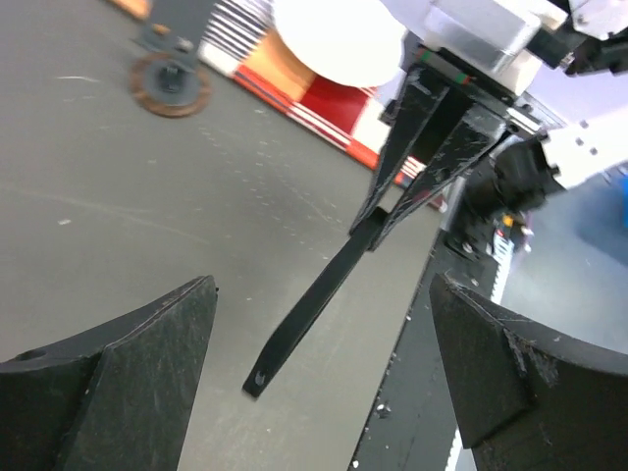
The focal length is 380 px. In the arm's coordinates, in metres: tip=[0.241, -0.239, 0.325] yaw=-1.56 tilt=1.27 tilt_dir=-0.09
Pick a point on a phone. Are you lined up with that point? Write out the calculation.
Phone: pixel (309, 314)
Spot straight below the gripper: (283, 314)
Gap right in the picture ≈ 0.014 m
Gap up in the picture ≈ 0.001 m
Picture right, in the arm's axes = (cos(yaw), sin(yaw)) = (cos(-1.56), sin(-1.56)) = (0.011, -1.000)
Picture up, in the arm's axes = (-sin(yaw), cos(yaw)) = (1.000, 0.011)
Move = gap right × picture right + gap up × picture up = 0.014 × (0.011, -1.000) + 0.001 × (1.000, 0.011) = (0.001, -0.014) m
Goal = tip + move = (0.241, -0.239) + (0.001, -0.014) = (0.242, -0.253) m
Distance to move = √(0.001² + (-0.014)²) = 0.014 m
Lined up (within 0.02 m)? 0.014 < 0.02, so yes
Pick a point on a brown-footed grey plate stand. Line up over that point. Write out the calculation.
Brown-footed grey plate stand: pixel (172, 83)
Spot straight below the gripper: (283, 314)
Gap right in the picture ≈ -0.109 m
Gap up in the picture ≈ 0.318 m
Picture right, in the arm's axes = (cos(yaw), sin(yaw)) = (cos(-1.56), sin(-1.56)) = (0.011, -1.000)
Picture up, in the arm's axes = (-sin(yaw), cos(yaw)) = (1.000, 0.011)
Move = gap right × picture right + gap up × picture up = -0.109 × (0.011, -1.000) + 0.318 × (1.000, 0.011) = (0.317, 0.112) m
Goal = tip + move = (0.241, -0.239) + (0.317, 0.112) = (0.558, -0.127) m
Distance to move = √(0.317² + 0.112²) = 0.336 m
Already lined up (within 0.02 m)? 0.336 ≥ 0.02, so no
